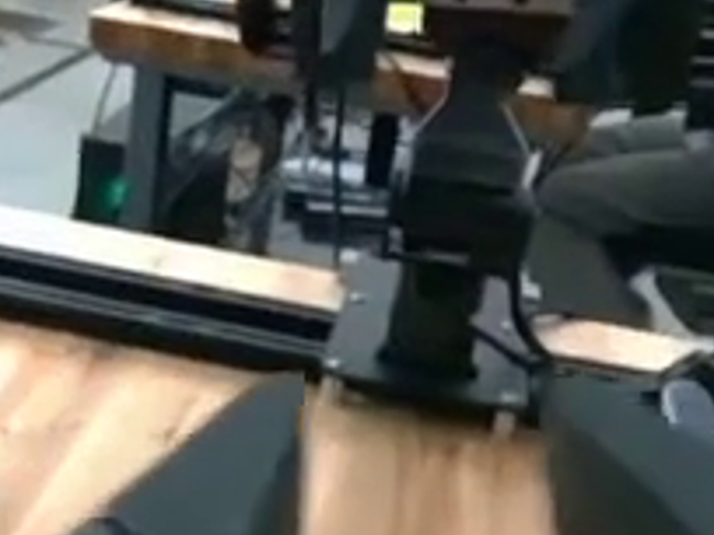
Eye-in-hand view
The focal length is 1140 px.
1. Guess how far point (x=495, y=302) is from the lens. Measure in cm.
76.5
2. Depth check: is point (x=222, y=431) in front of point (x=71, y=267) from the camera's point of view? Answer yes or no.
Yes
3. Find the distance between point (x=484, y=19) and the camera. Measure in cm.
42.1
4. I want to know how far point (x=61, y=508) is from the camera. Measure in cm.
57.5
5. Nearer to camera: point (x=533, y=323), or point (x=271, y=515)?
point (x=271, y=515)
